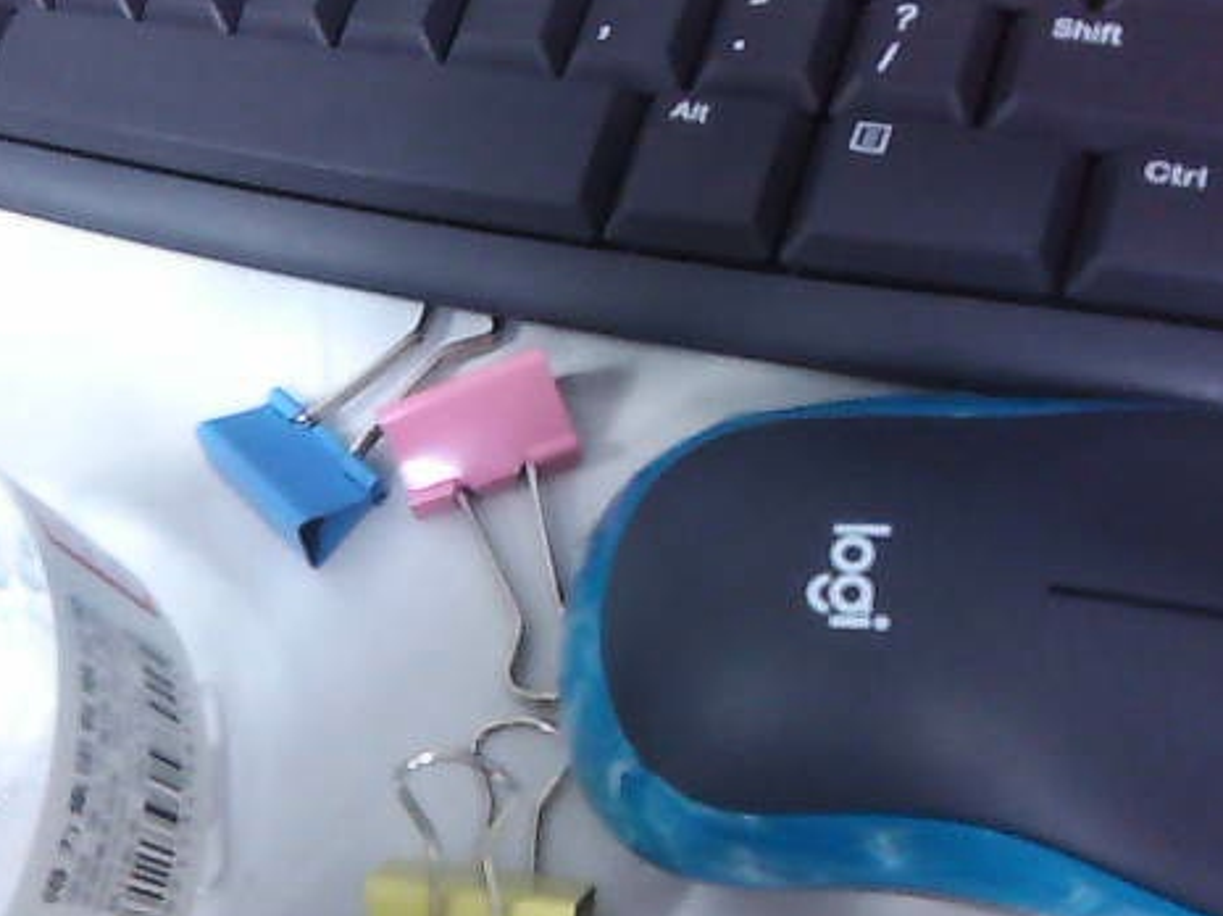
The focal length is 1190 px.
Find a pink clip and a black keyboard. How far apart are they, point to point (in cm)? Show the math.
Pink clip: at (469, 432), depth ≈ 16.9 cm
Black keyboard: at (913, 135), depth ≈ 15.2 cm
Offset in the image plane ≈ 6.7 cm
Depth offset = 16.9 - 15.2 = 1.7 cm
Straight-line distance = √(offset in the image plane² + depth offset²) = √(6.7² + 1.7²) = 6.9 cm
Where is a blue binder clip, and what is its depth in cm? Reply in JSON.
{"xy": [311, 485], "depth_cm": 17.1}
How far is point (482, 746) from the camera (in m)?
0.157
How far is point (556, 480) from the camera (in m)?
0.170
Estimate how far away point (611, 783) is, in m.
0.127
